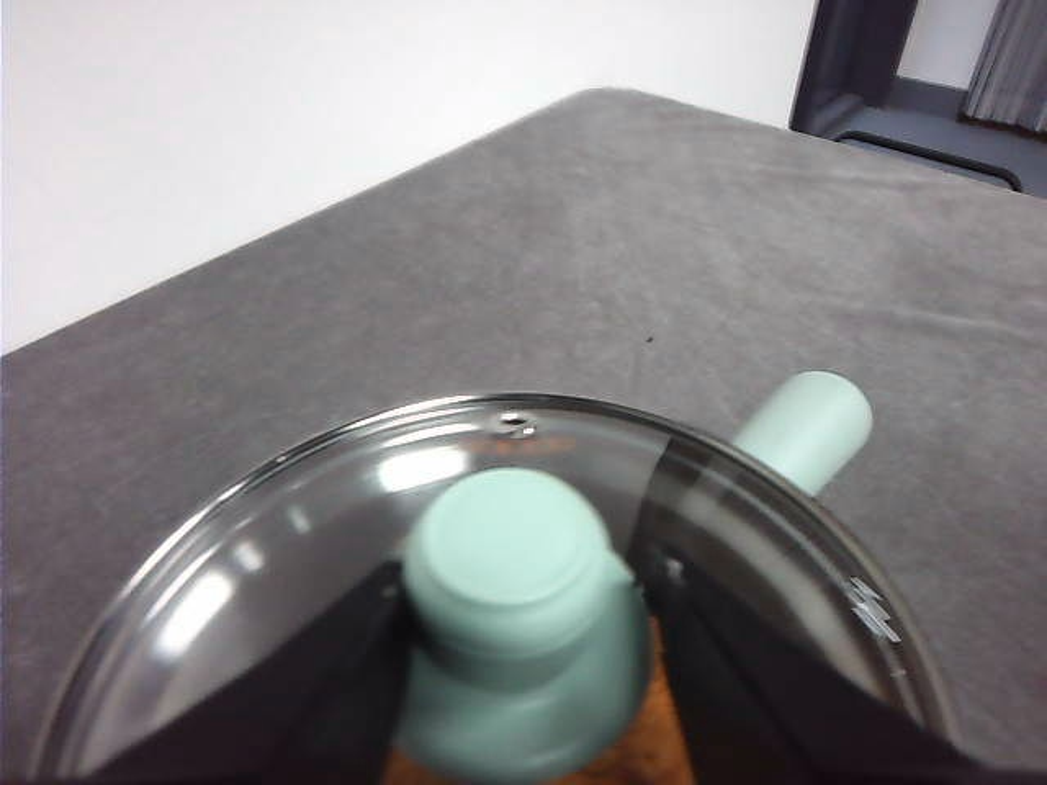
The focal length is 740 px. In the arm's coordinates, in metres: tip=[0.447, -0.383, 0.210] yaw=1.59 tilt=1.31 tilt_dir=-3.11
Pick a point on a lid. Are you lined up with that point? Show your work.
Lid: at (264, 560)
Going straight down, the gripper lands at: (541, 571)
Gap right in the image ≈ -0.062 m
Gap up in the image ≈ 0.031 m
Image right, in the arm's axes = (cos(yaw), sin(yaw)) = (cos(1.59), sin(1.59)) = (-0.019, 1.000)
Image up, in the arm's axes = (-sin(yaw), cos(yaw)) = (-1.000, -0.019)
Move = gap right * image right + gap up * image up = -0.062 * (-0.019, 1.000) + 0.031 * (-1.000, -0.019) = (-0.030, -0.063) m
Target = tip + move = (0.447, -0.383) + (-0.030, -0.063) = (0.417, -0.446) m
Distance to move = sqrt((-0.030)^2 + (-0.063)^2) = 0.070 m
Lined up (within 0.02 m)? 0.070 >= 0.02, so no
